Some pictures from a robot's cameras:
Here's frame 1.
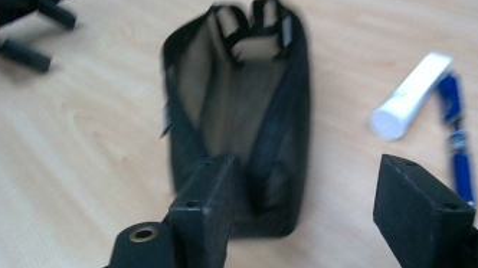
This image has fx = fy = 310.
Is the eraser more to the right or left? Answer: Right.
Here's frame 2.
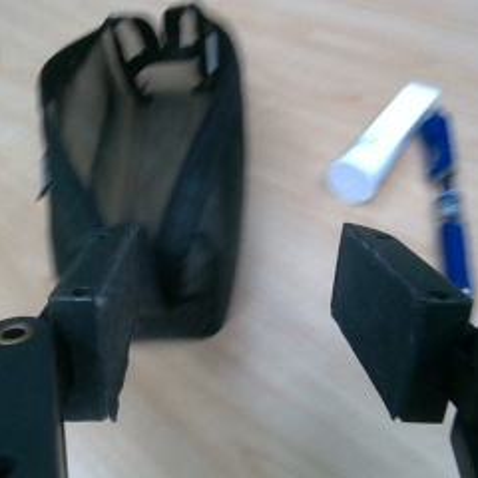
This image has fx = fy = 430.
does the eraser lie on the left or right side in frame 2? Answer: Right.
